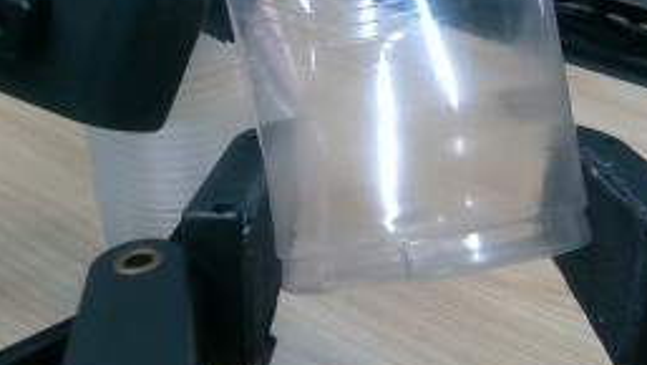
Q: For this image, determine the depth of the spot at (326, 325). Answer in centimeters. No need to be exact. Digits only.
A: 26
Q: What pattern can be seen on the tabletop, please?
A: Light wood grain
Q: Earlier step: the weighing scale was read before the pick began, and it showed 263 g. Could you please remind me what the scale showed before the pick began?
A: The scale showed 263 g before the pick began.
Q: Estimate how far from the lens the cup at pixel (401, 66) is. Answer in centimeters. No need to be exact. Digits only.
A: 7
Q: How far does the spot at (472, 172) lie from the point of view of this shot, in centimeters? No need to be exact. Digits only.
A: 7
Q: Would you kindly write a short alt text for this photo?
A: A clear plastic cup sits between the jaws of a gripper above a table, with another translucent container behind it.
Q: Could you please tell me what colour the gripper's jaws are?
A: The gripper's jaws are black.
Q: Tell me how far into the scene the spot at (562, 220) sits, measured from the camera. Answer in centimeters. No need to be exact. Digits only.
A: 8
